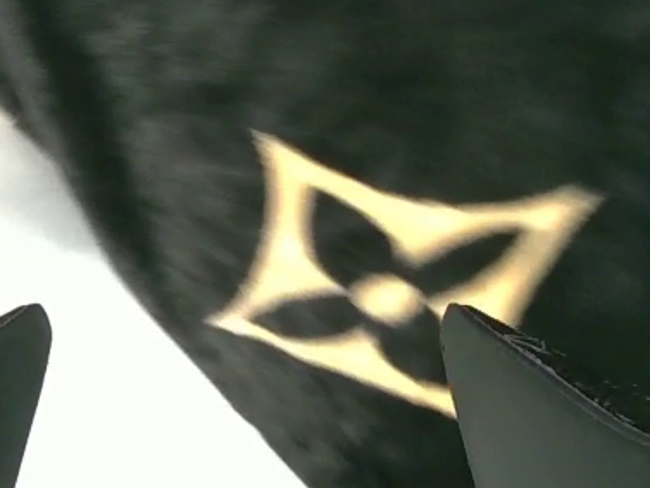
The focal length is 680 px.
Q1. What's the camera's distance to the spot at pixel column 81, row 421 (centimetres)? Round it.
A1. 38 centimetres

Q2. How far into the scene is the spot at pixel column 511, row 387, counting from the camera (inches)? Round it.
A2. 5 inches

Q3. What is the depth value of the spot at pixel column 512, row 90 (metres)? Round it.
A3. 0.25 metres

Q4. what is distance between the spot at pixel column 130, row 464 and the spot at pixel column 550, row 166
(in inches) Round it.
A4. 11 inches

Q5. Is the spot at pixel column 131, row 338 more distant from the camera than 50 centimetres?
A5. no

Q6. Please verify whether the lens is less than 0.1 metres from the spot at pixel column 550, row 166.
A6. no

